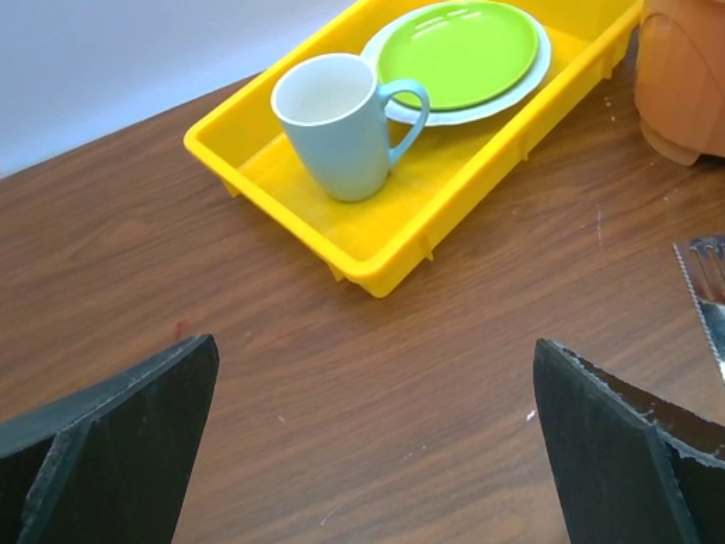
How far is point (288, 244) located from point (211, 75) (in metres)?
0.29

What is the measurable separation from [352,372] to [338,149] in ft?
0.55

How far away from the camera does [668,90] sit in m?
0.37

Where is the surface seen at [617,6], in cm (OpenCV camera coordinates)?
(23.2, -24.1, 47.2)

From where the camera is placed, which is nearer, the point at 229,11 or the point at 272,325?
the point at 272,325

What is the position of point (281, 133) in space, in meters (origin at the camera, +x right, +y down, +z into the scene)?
(-0.080, -0.137, 0.548)

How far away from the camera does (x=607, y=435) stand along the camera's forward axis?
0.09 meters

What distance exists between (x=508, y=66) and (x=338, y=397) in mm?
318

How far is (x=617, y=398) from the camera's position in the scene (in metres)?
0.10

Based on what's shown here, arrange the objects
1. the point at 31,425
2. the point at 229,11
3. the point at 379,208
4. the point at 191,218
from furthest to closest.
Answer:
1. the point at 229,11
2. the point at 191,218
3. the point at 379,208
4. the point at 31,425

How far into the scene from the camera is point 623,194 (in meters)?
0.42

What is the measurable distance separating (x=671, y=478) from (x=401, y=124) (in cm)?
46.8

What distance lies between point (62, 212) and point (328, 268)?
1.003ft

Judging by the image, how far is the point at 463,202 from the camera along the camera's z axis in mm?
418

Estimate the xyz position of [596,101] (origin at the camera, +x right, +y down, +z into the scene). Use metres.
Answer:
(0.214, -0.156, 0.480)

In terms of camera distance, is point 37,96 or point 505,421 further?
point 37,96

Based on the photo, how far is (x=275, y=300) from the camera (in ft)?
1.48

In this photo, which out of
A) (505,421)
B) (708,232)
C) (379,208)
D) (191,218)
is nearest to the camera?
(505,421)

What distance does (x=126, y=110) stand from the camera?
649 mm

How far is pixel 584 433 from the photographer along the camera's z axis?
106 mm

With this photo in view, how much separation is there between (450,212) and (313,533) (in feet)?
0.78

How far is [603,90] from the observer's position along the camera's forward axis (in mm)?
485

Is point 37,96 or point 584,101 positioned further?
point 37,96
